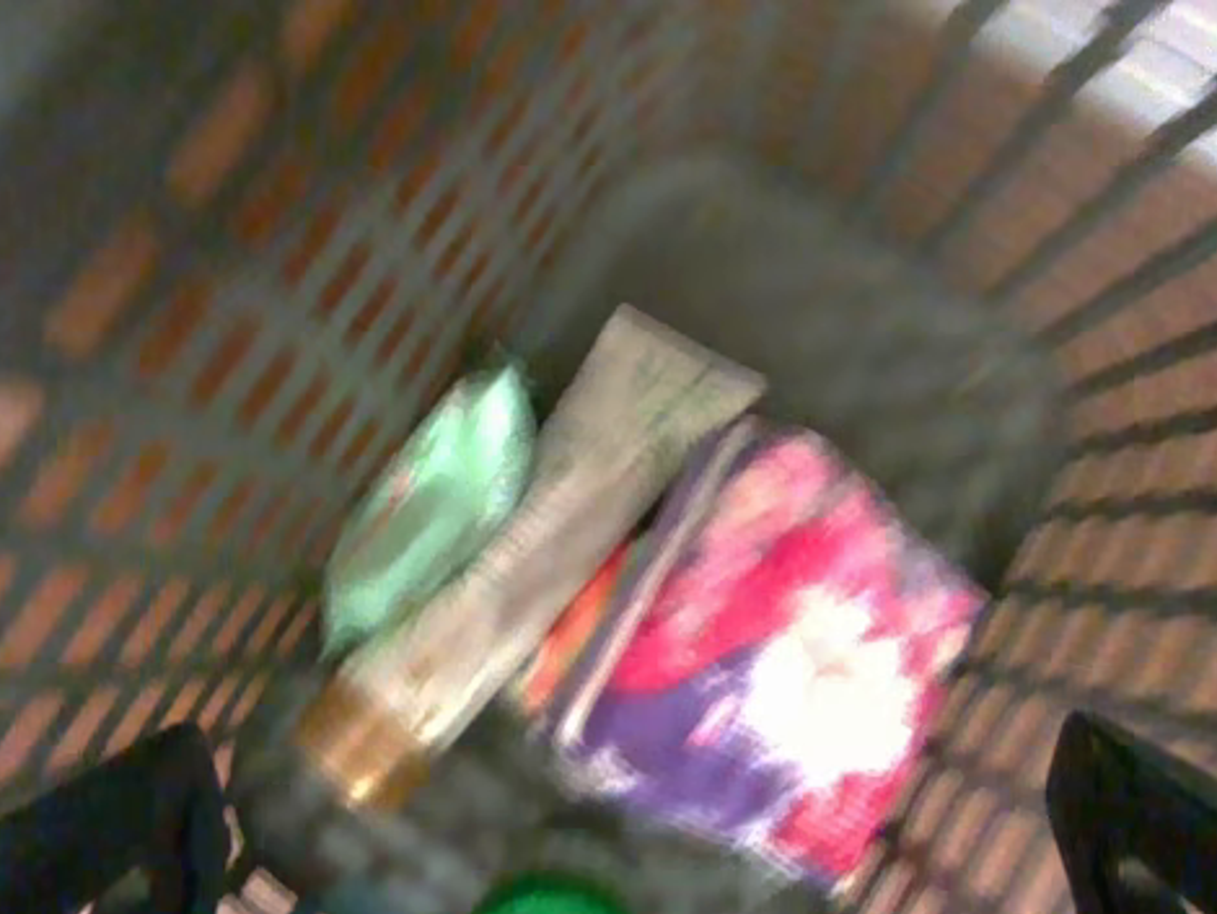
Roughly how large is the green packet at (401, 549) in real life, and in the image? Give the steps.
Real size ≈ 11.2 cm
Edges: (324, 648), (524, 393)
Size in the image = √((524 − 324)² + (648 − 393)²) = 324 px
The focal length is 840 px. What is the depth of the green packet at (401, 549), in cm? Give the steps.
Depth = focal length × real size ÷ size in the image = 840 × 11.2 ÷ 324 = 29.0 cm
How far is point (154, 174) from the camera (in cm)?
15.7
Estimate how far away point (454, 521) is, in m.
0.30
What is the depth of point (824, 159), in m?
0.34
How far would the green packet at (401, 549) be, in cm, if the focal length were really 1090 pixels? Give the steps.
Depth = focal length × real size ÷ size in the image = 1090 × 11.2 ÷ 324 = 37.7 cm
